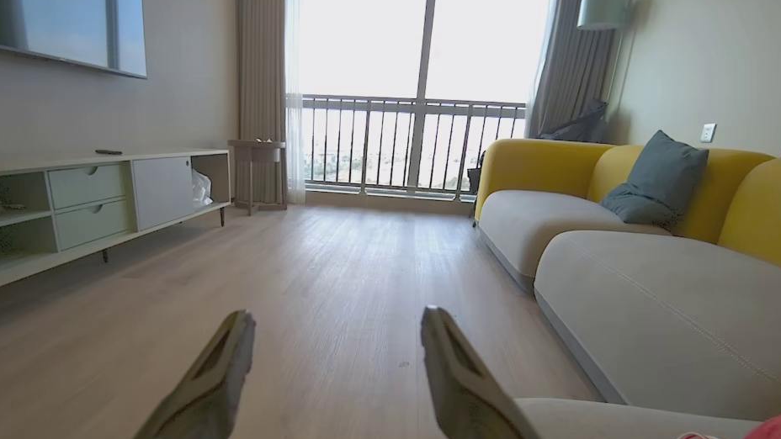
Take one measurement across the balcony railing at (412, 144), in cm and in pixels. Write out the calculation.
Real size ≈ 80.7 cm
Endpoints: (410, 193), (414, 99)
Size in pixels = √((414 - 410)² + (193 - 99)²) = 94 px
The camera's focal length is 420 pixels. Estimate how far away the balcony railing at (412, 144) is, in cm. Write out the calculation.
Distance = focal length × real size / size in pixels = 420 × 80.7 / 94 = 360.6 cm
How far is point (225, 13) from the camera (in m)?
3.20
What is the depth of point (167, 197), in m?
2.00
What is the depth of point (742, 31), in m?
1.76
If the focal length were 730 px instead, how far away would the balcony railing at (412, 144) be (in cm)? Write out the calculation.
Distance = focal length × real size / size in pixels = 730 × 80.7 / 94 = 626.7 cm
